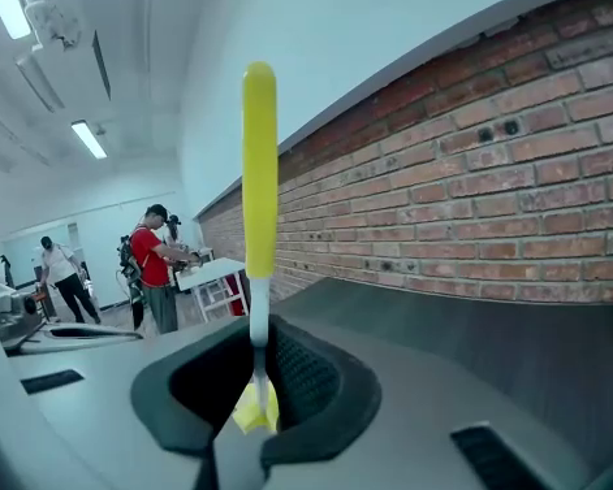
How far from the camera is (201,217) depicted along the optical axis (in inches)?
135.45

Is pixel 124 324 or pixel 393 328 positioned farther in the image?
pixel 124 324

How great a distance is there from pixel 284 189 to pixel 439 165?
0.81 m

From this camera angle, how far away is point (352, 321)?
62.0 centimetres

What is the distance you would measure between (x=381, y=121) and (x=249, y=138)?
67.9 centimetres

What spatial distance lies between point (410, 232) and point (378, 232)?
0.413 ft

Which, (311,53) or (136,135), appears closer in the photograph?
(311,53)

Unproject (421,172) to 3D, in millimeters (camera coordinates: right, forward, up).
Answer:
(355, 547, 209)

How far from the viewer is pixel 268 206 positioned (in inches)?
2.91

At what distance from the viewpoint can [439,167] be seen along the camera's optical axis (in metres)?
0.50

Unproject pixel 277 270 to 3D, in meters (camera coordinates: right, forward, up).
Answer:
(-0.211, 1.467, -0.199)

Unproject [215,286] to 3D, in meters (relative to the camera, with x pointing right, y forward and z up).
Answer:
(-1.280, 2.597, -0.628)

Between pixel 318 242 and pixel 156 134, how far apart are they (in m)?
3.86

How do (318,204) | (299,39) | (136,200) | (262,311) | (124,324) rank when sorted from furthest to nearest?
1. (136,200)
2. (124,324)
3. (318,204)
4. (299,39)
5. (262,311)

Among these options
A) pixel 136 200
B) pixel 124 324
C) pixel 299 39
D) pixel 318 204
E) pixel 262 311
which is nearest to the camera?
pixel 262 311

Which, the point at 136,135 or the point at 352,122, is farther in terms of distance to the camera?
the point at 136,135

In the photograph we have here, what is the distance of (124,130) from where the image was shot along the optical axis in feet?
6.75

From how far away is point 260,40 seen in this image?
0.60 metres

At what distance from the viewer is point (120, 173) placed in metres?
2.72

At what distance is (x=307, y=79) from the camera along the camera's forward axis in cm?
54.3

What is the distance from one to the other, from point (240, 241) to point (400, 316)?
170.5 cm

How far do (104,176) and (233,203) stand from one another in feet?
11.59

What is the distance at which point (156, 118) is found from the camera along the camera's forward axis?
2202 mm
